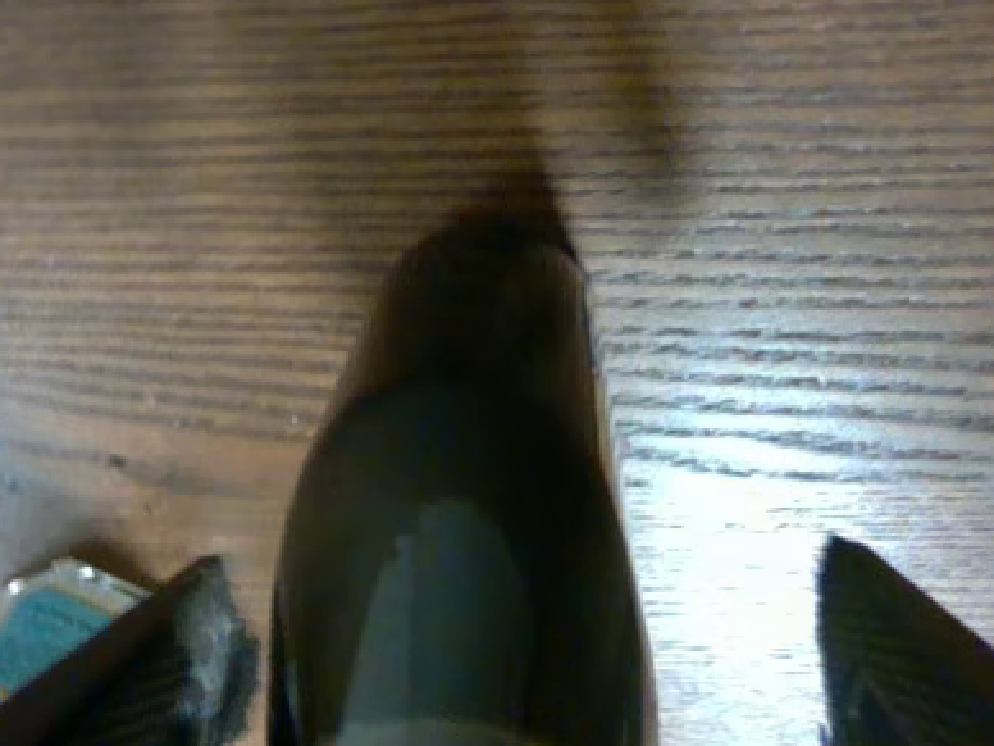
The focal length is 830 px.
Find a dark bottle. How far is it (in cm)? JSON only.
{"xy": [457, 616], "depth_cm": 6.0}
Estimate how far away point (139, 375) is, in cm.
14.2
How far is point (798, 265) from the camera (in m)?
0.128
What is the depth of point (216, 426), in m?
0.145
